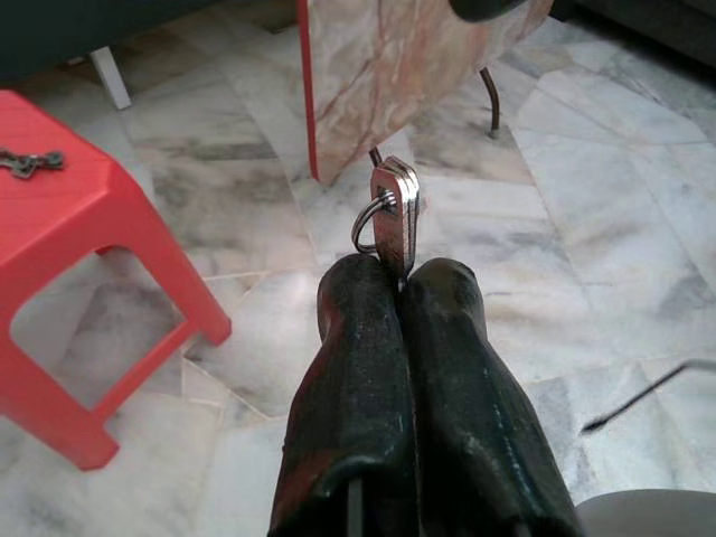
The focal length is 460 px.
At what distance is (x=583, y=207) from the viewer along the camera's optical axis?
46.75 inches

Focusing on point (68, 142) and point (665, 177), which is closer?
point (68, 142)

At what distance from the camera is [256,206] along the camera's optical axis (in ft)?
3.57

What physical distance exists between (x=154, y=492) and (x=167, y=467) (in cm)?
4.1

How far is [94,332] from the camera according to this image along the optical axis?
2.904ft

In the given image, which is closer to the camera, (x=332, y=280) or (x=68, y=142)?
(x=332, y=280)

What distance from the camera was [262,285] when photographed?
97.1 cm

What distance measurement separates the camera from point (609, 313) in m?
1.02

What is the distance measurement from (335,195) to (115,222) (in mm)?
640

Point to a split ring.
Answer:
(374, 205)

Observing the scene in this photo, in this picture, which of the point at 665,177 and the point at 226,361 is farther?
the point at 665,177

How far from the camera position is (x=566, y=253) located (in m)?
1.10

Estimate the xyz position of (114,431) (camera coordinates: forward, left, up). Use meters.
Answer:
(0.797, 0.435, -0.284)

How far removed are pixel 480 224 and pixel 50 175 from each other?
887 millimetres

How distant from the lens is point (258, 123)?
4.083ft

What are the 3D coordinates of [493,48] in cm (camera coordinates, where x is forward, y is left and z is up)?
(103.5, -30.3, 50.8)

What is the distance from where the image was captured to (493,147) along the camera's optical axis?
4.195 feet

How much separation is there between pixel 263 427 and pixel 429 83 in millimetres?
729
